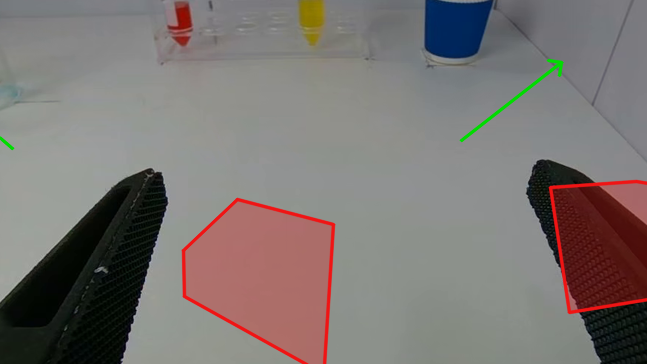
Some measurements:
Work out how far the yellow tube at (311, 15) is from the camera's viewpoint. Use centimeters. around 52.1 cm
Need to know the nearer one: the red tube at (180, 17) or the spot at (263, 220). the spot at (263, 220)
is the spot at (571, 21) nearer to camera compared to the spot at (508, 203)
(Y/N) N
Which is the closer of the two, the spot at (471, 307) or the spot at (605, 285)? the spot at (605, 285)
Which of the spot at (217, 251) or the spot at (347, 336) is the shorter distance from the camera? the spot at (347, 336)
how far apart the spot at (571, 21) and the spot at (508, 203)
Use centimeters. around 26.2 cm
